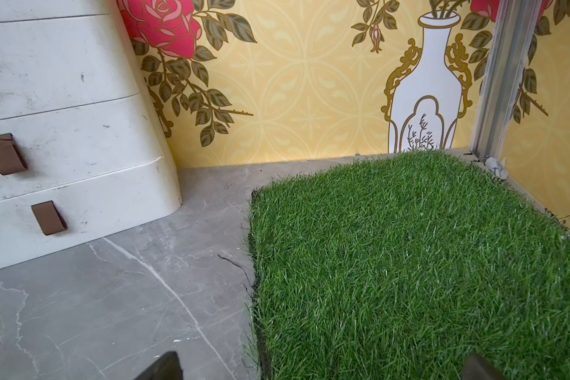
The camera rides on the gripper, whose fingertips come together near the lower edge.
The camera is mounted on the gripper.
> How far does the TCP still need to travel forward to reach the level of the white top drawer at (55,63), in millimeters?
263
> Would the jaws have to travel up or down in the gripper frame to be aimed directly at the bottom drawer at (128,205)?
down
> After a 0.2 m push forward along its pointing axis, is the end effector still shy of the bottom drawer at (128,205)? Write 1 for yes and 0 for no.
1
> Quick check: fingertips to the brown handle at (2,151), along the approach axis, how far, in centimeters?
22.7
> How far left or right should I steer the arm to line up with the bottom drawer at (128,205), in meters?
0.258 to the left
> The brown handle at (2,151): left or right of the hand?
left
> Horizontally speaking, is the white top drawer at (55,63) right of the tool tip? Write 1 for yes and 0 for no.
0
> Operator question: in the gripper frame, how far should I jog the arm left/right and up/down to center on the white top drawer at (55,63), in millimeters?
276 to the left, then 79 up
